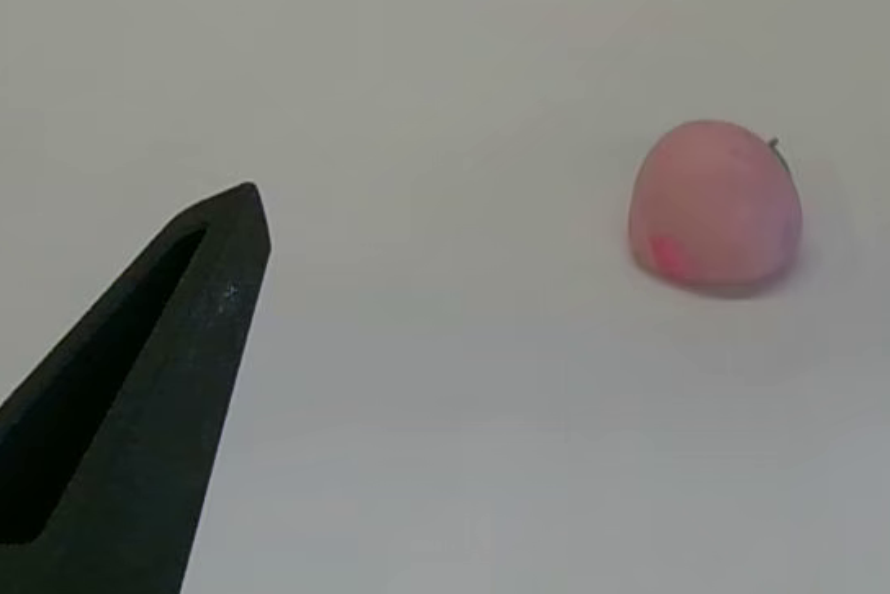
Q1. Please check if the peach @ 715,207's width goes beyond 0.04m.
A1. yes

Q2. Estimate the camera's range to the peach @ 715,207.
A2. roughly 14.9in

